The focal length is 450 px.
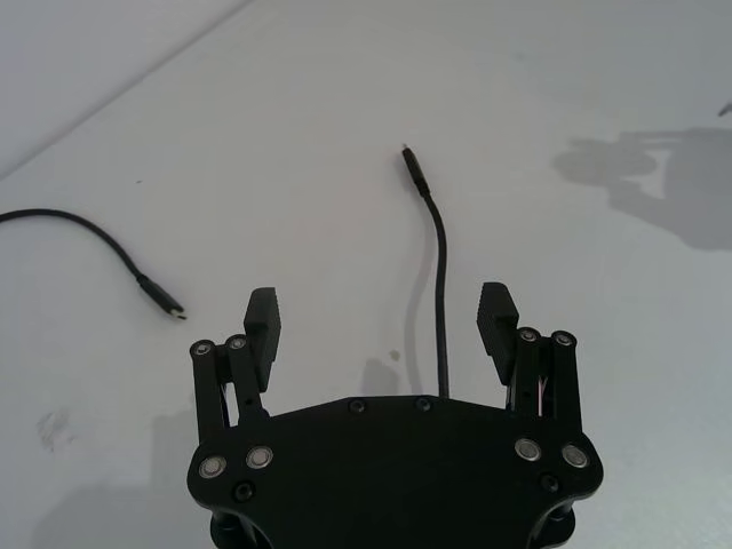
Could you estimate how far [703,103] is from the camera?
0.321 m

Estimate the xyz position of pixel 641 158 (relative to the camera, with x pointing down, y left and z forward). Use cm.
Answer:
(-7.8, -18.3, 29.5)

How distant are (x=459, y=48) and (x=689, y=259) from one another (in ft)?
0.802

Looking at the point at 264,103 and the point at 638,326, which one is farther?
the point at 264,103

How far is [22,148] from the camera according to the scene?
0.306m

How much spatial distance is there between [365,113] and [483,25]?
0.166 meters

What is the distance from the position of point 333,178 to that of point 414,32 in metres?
0.192

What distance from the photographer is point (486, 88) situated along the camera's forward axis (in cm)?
34.4

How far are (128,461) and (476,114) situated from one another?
11.88 inches

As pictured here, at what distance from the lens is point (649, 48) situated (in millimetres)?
363

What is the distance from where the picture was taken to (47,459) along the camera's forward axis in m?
0.203

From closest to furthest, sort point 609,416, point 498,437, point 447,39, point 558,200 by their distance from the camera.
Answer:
point 498,437 < point 609,416 < point 558,200 < point 447,39

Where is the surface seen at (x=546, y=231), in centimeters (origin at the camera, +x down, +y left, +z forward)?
(-2.6, -10.7, 26.6)

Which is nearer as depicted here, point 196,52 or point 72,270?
point 72,270

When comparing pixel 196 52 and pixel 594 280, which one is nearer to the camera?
pixel 594 280

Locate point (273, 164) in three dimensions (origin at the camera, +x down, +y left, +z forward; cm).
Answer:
(-7.4, 6.0, 29.7)

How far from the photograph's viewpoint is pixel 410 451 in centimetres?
10.6

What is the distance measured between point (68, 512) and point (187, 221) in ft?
0.519

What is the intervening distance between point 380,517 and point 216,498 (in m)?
0.036

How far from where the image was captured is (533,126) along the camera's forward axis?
1.040 feet

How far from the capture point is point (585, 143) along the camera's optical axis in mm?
306

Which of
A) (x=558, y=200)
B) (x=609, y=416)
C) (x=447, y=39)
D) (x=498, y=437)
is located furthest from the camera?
(x=447, y=39)

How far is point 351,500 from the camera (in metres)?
0.097
